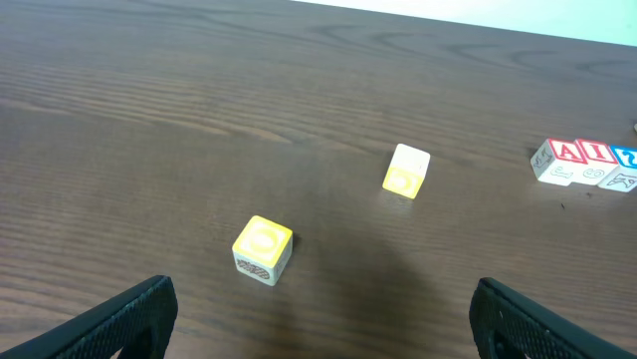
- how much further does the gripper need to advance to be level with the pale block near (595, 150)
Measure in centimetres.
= 21.5
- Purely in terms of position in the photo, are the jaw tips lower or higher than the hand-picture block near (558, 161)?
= lower
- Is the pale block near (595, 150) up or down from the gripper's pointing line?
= down
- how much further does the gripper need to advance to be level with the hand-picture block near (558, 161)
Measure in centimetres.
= 20.0
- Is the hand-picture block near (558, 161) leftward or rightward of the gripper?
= right
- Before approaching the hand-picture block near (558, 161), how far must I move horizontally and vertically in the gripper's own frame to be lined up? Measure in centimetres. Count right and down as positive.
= (21.7, 4.1)
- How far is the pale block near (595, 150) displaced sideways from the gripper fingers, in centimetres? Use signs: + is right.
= 26.1
